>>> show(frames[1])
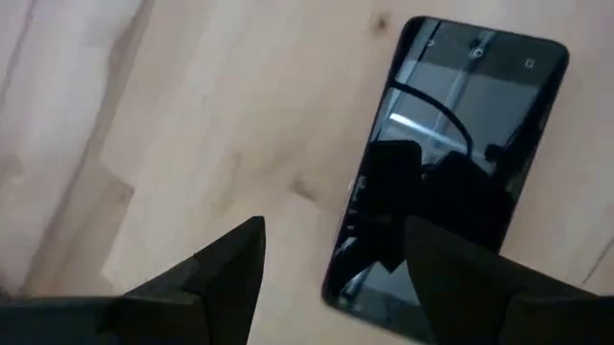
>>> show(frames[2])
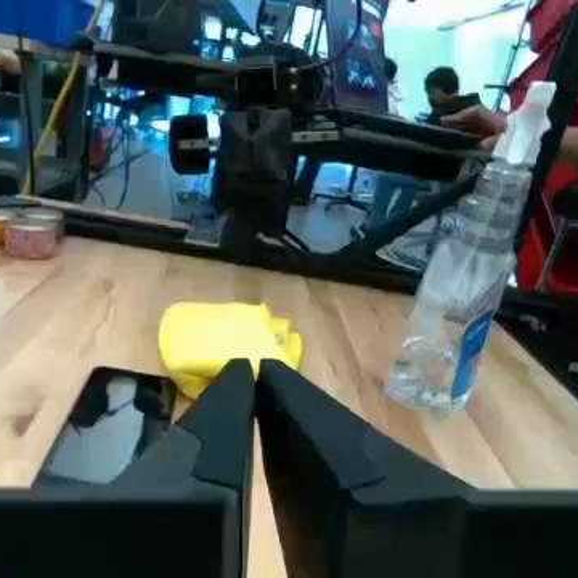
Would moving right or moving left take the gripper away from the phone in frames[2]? Right
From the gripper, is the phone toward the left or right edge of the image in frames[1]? Right
